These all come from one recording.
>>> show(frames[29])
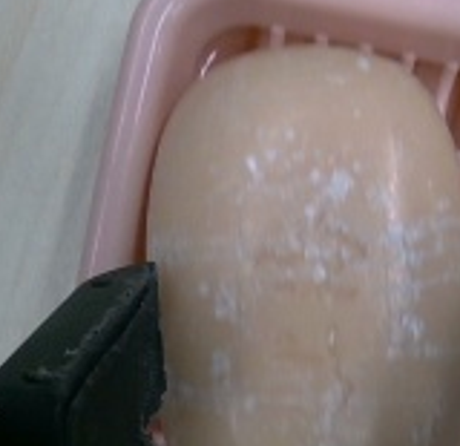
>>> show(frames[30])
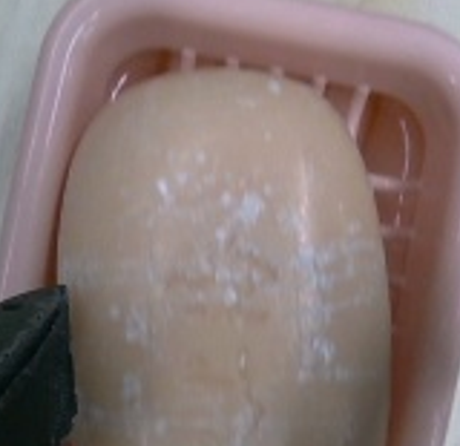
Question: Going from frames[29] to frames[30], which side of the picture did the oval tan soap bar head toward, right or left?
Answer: left

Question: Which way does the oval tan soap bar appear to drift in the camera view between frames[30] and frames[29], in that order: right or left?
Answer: right

